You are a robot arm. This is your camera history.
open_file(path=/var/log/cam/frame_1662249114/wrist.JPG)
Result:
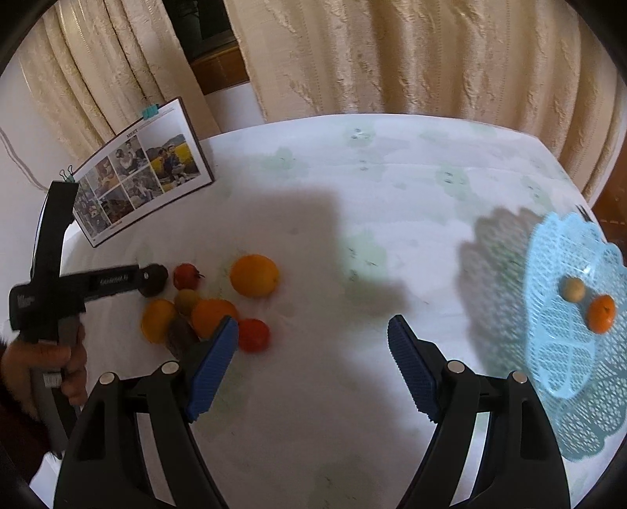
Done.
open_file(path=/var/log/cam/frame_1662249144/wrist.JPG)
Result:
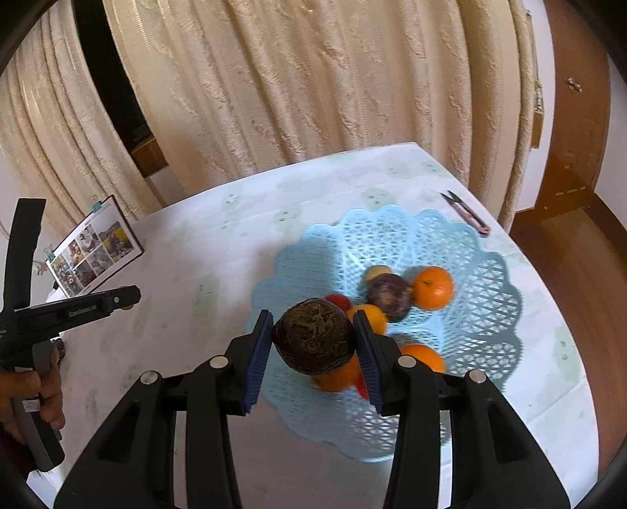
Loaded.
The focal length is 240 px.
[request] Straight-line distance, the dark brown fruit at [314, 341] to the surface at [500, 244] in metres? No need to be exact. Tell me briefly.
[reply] 0.26 m
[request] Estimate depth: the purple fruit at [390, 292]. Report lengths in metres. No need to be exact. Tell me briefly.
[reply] Roughly 0.19 m.
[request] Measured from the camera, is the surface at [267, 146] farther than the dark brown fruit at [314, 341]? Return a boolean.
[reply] true
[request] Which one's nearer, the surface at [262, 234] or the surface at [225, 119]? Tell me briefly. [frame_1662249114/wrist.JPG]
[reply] The surface at [262, 234], by the look of it.
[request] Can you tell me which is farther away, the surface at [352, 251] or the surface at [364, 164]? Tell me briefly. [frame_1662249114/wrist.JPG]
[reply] Looks like the surface at [364, 164].
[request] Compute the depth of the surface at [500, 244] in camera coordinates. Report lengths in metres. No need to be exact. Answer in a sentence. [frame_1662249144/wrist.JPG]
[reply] It's roughly 0.22 m from the lens.
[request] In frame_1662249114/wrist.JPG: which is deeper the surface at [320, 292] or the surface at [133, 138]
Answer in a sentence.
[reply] That's the surface at [133, 138].
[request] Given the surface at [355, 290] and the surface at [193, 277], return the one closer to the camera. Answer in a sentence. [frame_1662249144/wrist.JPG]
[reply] The surface at [355, 290] is nearer the lens.
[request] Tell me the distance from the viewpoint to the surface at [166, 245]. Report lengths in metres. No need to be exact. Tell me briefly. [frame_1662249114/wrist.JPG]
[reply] Close to 0.27 m.
